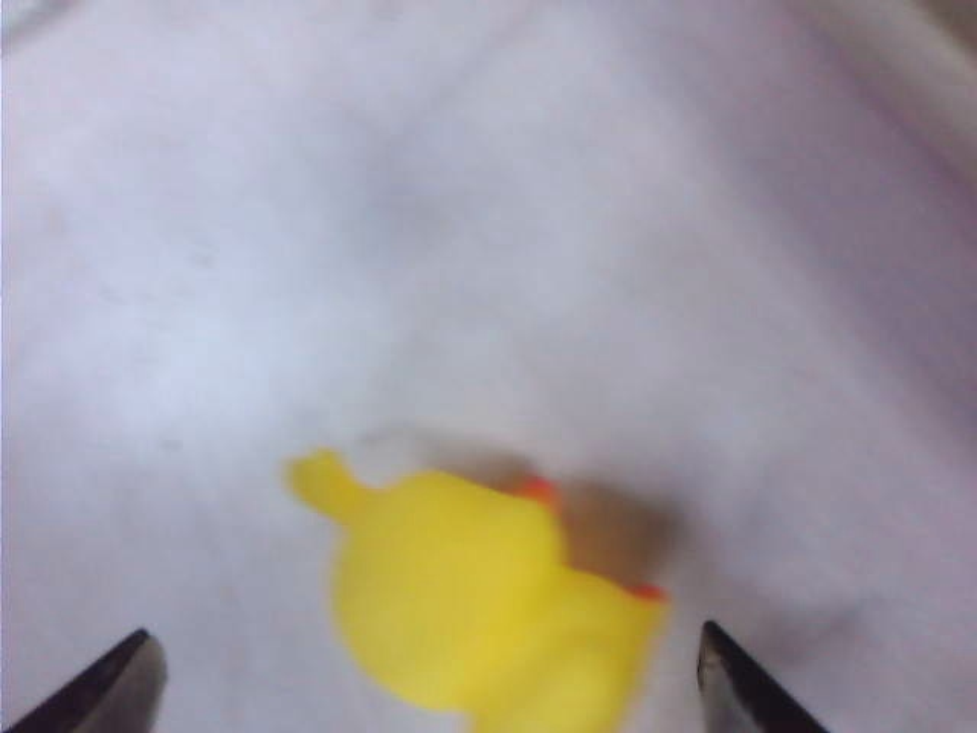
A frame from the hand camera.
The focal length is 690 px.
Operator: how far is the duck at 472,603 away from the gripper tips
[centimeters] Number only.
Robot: 0.7
